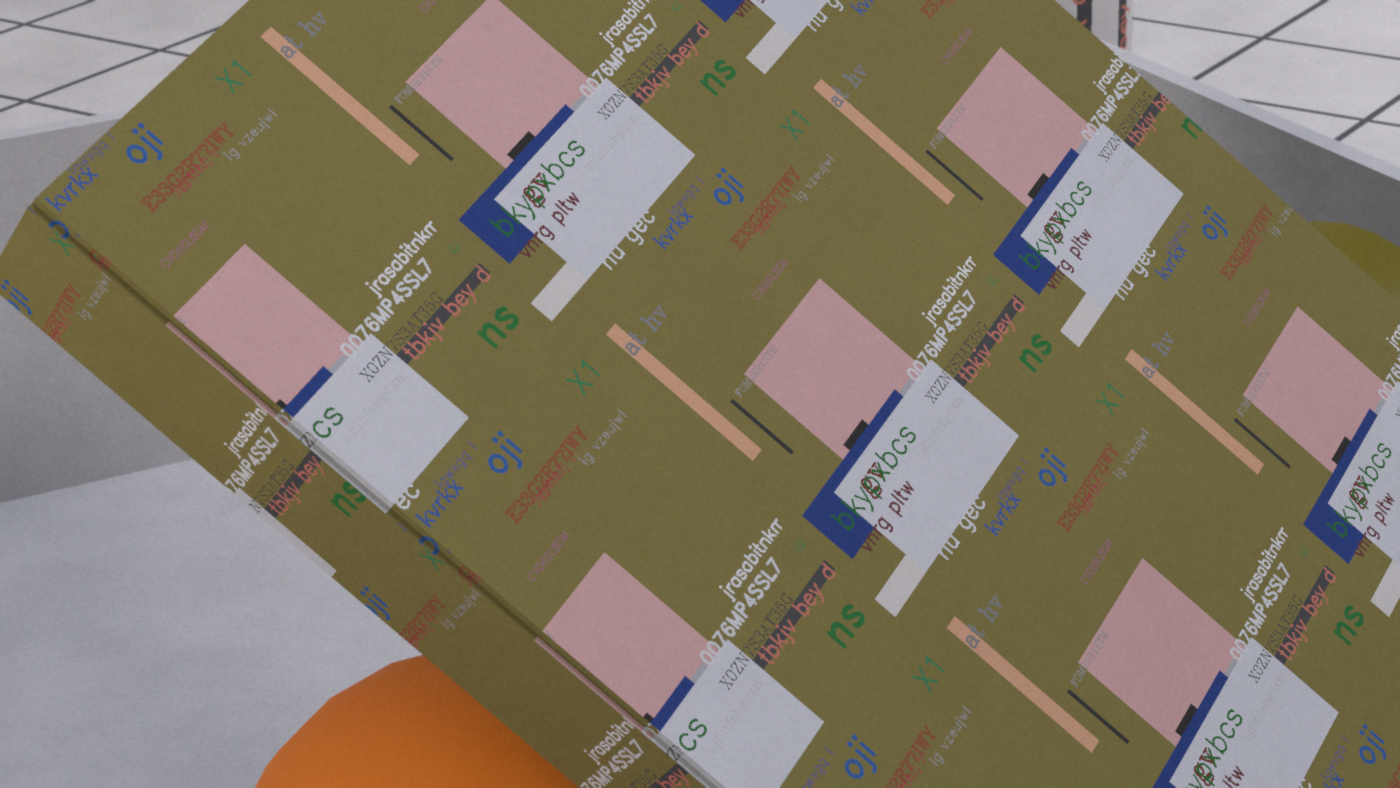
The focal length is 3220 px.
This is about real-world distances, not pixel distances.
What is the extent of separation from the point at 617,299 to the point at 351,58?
0.04 metres

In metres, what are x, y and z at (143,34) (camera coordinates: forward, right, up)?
(0.918, -0.159, 0.102)

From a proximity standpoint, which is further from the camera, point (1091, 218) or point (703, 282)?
point (1091, 218)

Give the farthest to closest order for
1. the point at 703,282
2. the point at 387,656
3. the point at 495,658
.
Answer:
the point at 387,656 → the point at 703,282 → the point at 495,658

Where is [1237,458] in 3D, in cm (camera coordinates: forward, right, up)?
(42.1, 7.0, -0.8)

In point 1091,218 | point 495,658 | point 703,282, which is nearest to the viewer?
point 495,658

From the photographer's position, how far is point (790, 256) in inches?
15.84

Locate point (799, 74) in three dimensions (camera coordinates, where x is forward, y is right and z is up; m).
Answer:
(0.418, 0.013, 0.041)

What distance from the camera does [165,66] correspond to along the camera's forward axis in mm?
889

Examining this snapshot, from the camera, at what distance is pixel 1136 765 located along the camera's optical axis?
38.9 centimetres

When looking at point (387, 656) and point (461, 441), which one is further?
point (387, 656)

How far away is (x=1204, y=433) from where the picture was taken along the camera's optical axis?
421 millimetres

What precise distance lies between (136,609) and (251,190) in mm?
221

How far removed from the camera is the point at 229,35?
0.38 metres

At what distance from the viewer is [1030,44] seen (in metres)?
0.44

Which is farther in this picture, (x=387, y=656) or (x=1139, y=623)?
(x=387, y=656)

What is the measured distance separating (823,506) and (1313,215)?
218 millimetres

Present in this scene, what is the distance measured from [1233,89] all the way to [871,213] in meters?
0.45

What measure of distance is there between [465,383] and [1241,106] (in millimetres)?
261

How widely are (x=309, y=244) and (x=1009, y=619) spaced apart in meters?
0.10

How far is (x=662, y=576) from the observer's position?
1.216 ft

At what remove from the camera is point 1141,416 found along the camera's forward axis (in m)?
0.42

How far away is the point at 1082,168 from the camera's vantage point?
17.06 inches
